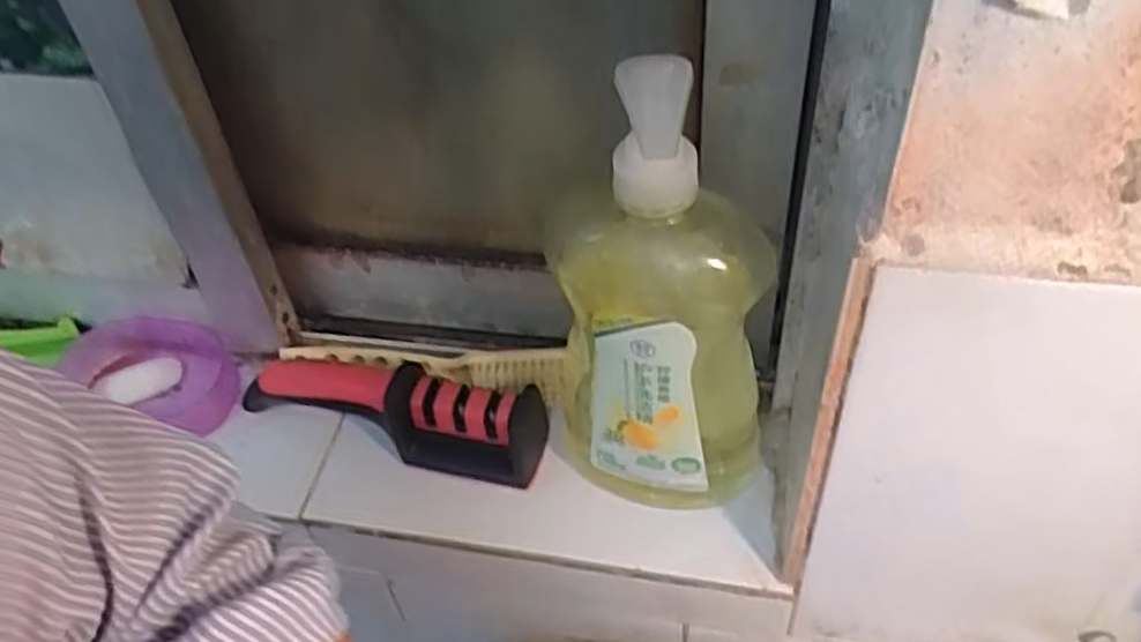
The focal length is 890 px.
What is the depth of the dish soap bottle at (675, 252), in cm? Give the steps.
Endpoints: (638, 56), (689, 507)
Physical size ~ 22.7 cm
Size in the image = sqrt((689 - 638)**2 + (507 - 56)**2) = 454 px
Distance = focal length * physical size / size in the image = 890 * 22.7 / 454 = 44.5 cm
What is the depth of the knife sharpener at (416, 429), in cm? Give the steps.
Endpoints: (250, 383), (546, 444)
Physical size ~ 19.4 cm
Size in the image = sqrt((546 - 250)**2 + (444 - 383)**2) = 302 px
Distance = focal length * physical size / size in the image = 890 * 19.4 / 302 = 57.2 cm
